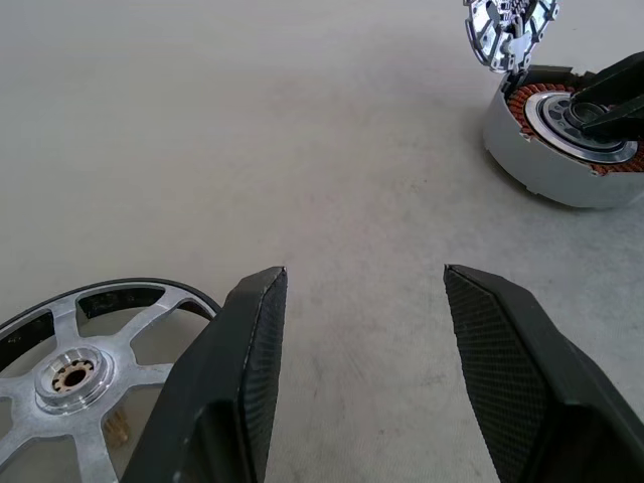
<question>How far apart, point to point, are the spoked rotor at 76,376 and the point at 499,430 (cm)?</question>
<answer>10.8 cm</answer>
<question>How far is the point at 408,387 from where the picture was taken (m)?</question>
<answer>0.140 m</answer>
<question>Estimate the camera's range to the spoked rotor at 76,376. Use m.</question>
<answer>0.110 m</answer>
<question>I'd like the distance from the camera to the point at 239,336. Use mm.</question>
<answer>68 mm</answer>
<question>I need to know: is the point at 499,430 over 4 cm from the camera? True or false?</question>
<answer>True</answer>
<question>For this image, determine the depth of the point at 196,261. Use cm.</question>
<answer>16.0 cm</answer>
